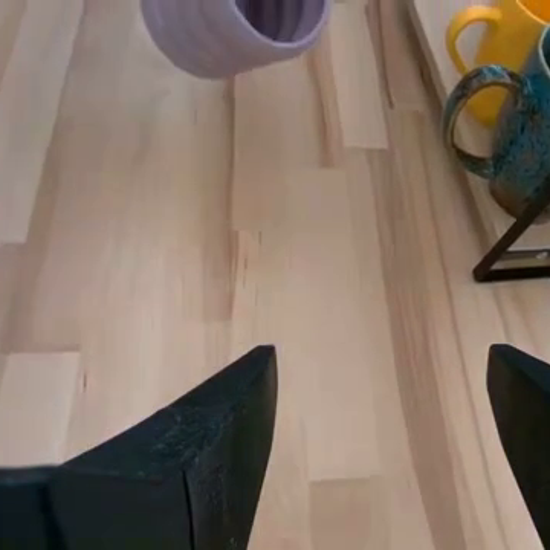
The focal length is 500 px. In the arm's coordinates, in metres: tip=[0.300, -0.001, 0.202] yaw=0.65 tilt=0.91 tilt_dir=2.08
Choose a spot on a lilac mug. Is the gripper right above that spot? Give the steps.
Lilac mug: pixel (220, 37)
Spot straight below the gripper: (296, 496)
Gap right in the image ≈ -0.066 m
Gap up in the image ≈ 0.214 m
Image right, in the arm's axes = (cos(yaw), sin(yaw)) = (cos(0.65), sin(0.65)) = (0.796, 0.605)
Image up, in the arm's axes = (-sin(yaw), cos(yaw)) = (-0.605, 0.796)
Move = gap right * image right + gap up * image up = -0.066 * (0.796, 0.605) + 0.214 * (-0.605, 0.796) = (-0.182, 0.130) m
Goal = tip + move = (0.300, -0.001) + (-0.182, 0.130) = (0.118, 0.129) m
Distance to move = sqrt((-0.182)^2 + 0.130^2) = 0.224 m
Lined up (within 0.02 m)? 0.224 >= 0.02, so no
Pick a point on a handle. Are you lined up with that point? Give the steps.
Handle: pixel (489, 77)
Spot straight below the gripper: (296, 496)
Gap right in the image ≈ 0.086 m
Gap up in the image ≈ 0.204 m
Image right, in the arm's axes = (cos(yaw), sin(yaw)) = (cos(0.65), sin(0.65)) = (0.796, 0.605)
Image up, in the arm's axes = (-sin(yaw), cos(yaw)) = (-0.605, 0.796)
Move = gap right * image right + gap up * image up = 0.086 * (0.796, 0.605) + 0.204 * (-0.605, 0.796) = (-0.055, 0.214) m
Goal = tip + move = (0.300, -0.001) + (-0.055, 0.214) = (0.245, 0.213) m
Distance to move = sqrt((-0.055)^2 + 0.214^2) = 0.221 m
Lined up (within 0.02 m)? 0.221 >= 0.02, so no
